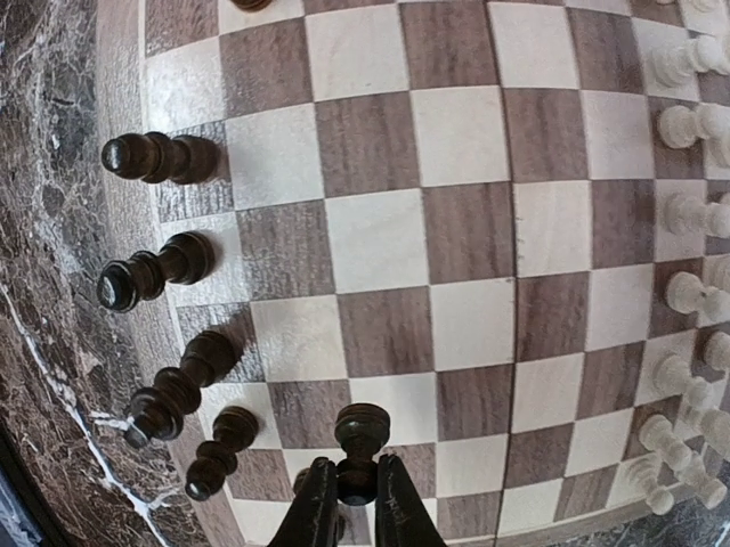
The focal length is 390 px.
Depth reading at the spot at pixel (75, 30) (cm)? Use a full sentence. The spot at pixel (75, 30) lies at roughly 13.2 centimeters from the camera.
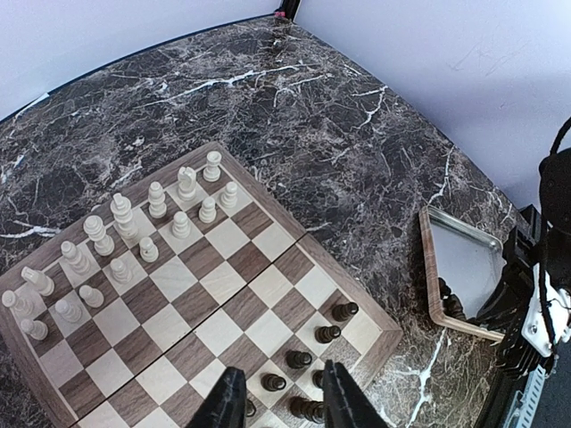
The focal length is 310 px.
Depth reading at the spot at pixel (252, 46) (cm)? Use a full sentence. The spot at pixel (252, 46) lies at roughly 48.7 centimeters from the camera.
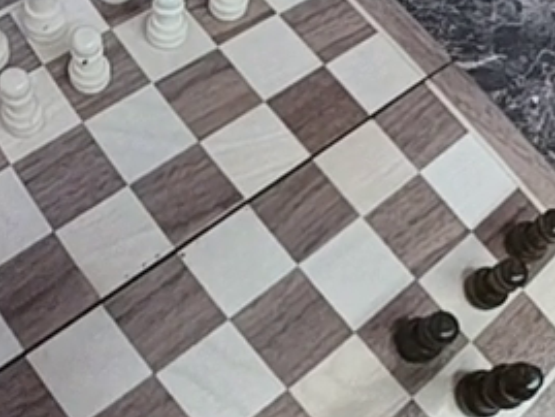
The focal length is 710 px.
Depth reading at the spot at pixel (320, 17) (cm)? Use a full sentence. The spot at pixel (320, 17) lies at roughly 28.5 centimeters from the camera.
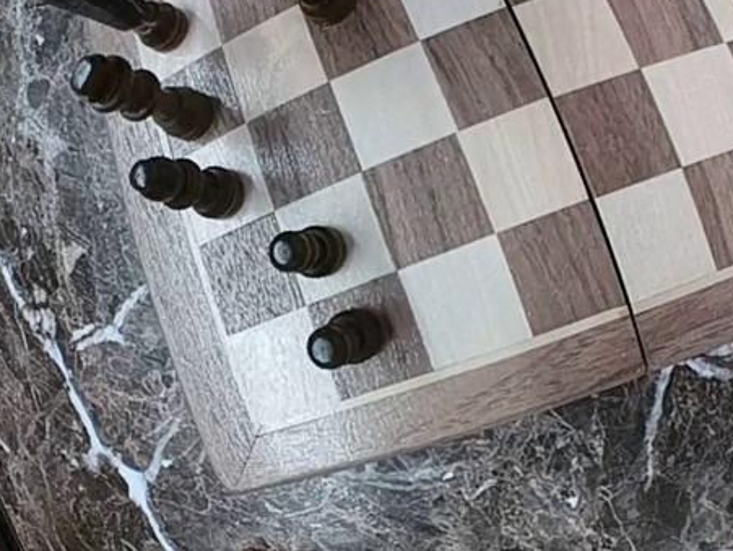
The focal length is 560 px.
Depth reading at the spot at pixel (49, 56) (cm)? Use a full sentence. The spot at pixel (49, 56) lies at roughly 22.7 centimeters from the camera.
